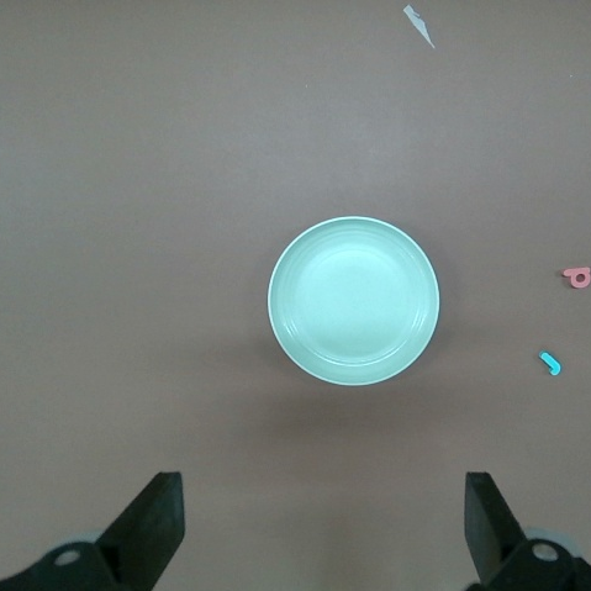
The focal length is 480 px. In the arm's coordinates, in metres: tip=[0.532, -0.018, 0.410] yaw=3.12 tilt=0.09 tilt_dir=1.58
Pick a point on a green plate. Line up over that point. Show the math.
Green plate: at (353, 284)
Going straight down, the gripper lands at: (345, 291)
Offset right in the image ≈ 0.010 m
Offset up in the image ≈ 0.008 m
Image right, in the arm's axes = (cos(yaw), sin(yaw)) = (cos(3.12), sin(3.12)) = (-1.000, 0.022)
Image up, in the arm's axes = (-sin(yaw), cos(yaw)) = (-0.022, -1.000)
Move = offset right * image right + offset up * image up = 0.010 * (-1.000, 0.022) + 0.008 * (-0.022, -1.000) = (-0.010, -0.008) m
New position = tip + move = (0.532, -0.018) + (-0.010, -0.008) = (0.522, -0.026) m
Distance to move = sqrt((-0.010)^2 + (-0.008)^2) = 0.013 m
Already lined up (within 0.02 m)? 0.013 < 0.02, so yes
